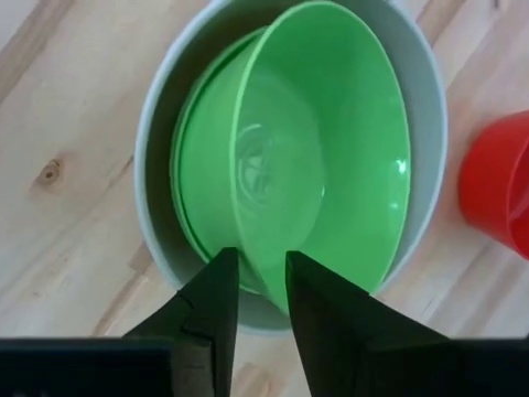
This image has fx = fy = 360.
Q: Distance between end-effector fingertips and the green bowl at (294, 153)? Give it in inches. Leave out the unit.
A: 3.0
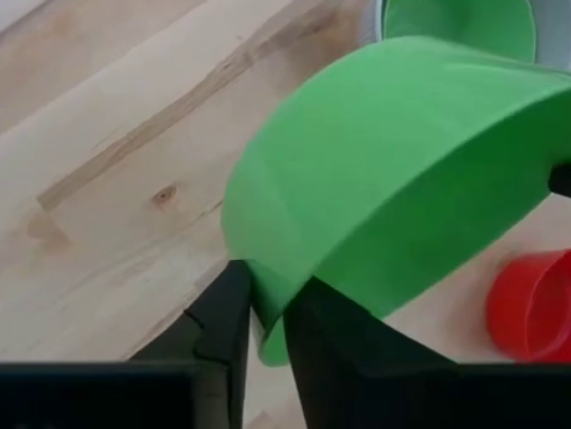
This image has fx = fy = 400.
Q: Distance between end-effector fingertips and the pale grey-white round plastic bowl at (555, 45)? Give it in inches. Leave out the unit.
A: 11.7
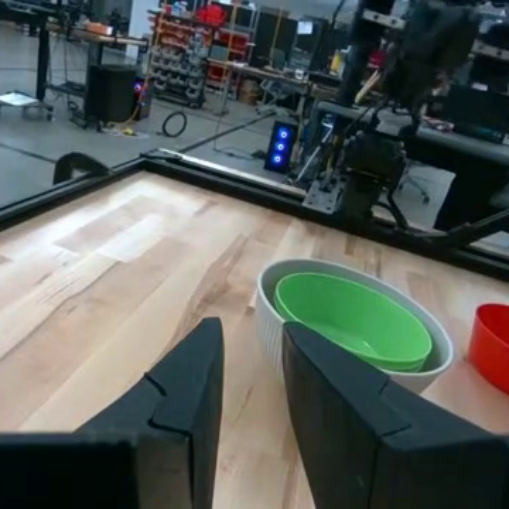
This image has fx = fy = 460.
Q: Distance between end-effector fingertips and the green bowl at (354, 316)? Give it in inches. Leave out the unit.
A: 12.9
